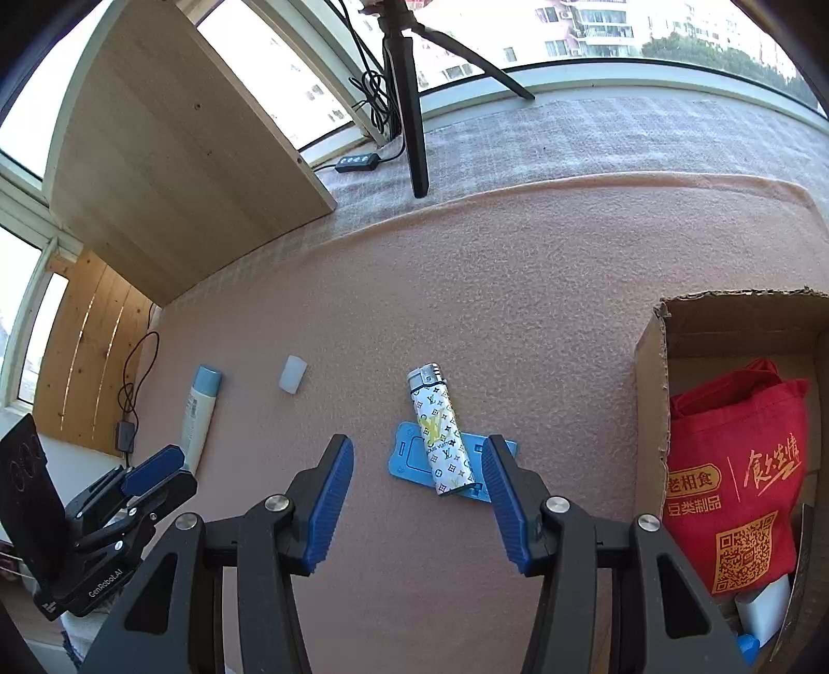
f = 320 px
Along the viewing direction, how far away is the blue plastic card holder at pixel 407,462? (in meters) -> 0.196 meters
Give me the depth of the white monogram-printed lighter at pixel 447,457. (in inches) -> 6.8 inches
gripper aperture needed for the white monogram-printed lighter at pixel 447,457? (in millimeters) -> 21 millimeters
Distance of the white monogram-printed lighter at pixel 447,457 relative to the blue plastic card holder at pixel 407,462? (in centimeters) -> 3.5 centimeters
